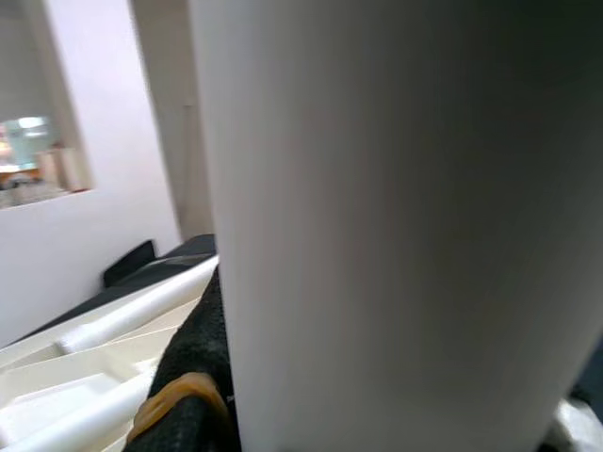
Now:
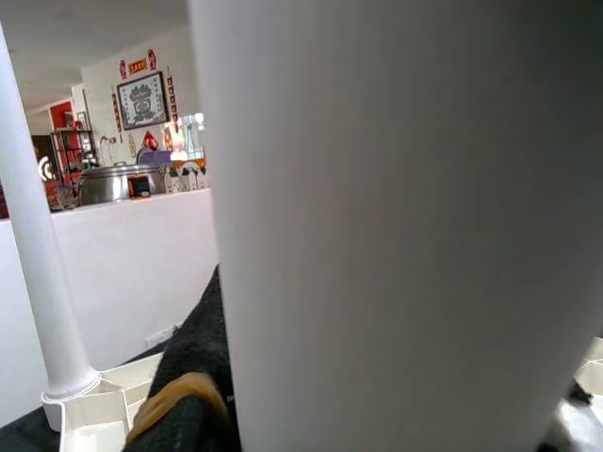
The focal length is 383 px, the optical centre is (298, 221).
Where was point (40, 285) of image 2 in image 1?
out of view
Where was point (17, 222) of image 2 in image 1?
out of view
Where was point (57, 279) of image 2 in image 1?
out of view
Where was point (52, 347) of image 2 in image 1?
out of view
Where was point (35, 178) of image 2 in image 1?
out of view
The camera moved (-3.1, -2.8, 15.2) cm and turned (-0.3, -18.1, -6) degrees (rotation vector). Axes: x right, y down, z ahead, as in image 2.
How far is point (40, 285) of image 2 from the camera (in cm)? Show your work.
Same point in image 1: out of view, so can't triangulate
Depth by eye ~ 39.0 cm
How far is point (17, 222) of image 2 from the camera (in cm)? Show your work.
Same point in image 1: out of view, so can't triangulate
Depth by eye ~ 37.7 cm
